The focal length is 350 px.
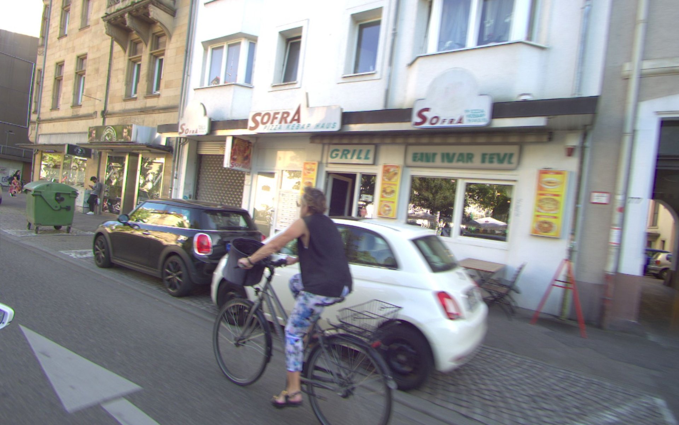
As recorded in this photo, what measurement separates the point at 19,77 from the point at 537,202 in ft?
155

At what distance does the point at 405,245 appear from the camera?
11.4 ft

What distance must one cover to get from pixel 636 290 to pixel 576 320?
101cm

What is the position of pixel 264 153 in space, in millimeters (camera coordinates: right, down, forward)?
(-2344, -2035, 10720)

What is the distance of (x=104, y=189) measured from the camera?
16.0 m

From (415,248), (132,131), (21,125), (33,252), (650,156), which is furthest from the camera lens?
(21,125)

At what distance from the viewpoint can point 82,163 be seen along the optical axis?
19536mm

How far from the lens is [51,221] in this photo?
10.0m

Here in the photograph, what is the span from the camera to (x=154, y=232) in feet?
18.7

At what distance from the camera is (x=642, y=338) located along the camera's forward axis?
5656 mm

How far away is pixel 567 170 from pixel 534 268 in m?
1.81

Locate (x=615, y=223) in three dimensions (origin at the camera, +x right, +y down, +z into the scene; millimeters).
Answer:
(4653, 29, 5914)

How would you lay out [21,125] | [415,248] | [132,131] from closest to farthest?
[415,248], [132,131], [21,125]

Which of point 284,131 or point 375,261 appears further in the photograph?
point 284,131

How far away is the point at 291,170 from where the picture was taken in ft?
33.1

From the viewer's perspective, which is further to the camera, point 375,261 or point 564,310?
point 564,310

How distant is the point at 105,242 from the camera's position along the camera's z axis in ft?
21.6

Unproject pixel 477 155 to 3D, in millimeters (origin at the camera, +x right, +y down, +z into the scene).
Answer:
(2834, -1327, 7239)

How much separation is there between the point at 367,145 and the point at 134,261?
5.55 metres

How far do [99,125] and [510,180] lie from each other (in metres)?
17.9

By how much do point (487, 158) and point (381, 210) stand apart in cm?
254

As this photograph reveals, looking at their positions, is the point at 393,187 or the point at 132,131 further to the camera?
the point at 132,131

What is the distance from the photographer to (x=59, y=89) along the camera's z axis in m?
20.0
